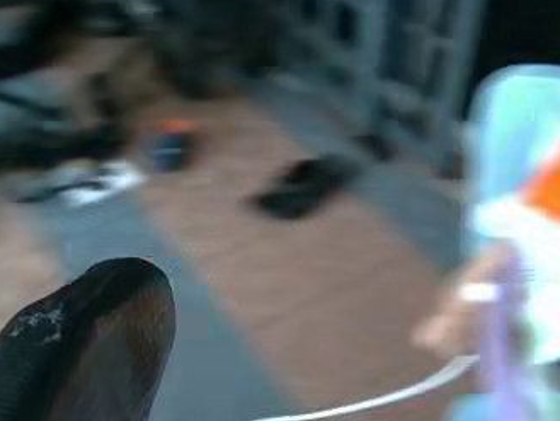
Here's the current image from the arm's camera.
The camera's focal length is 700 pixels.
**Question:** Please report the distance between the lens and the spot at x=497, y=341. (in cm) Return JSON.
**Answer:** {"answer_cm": 33.6}

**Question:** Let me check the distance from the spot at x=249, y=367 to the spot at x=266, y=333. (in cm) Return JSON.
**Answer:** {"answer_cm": 6.4}

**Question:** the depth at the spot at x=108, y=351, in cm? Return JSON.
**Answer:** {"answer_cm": 7.8}

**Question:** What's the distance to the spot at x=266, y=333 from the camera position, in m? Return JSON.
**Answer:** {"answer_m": 1.040}

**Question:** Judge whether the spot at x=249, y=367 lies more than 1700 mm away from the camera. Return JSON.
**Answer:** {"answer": false}

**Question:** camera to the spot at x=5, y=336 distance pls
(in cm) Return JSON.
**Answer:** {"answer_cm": 7.7}

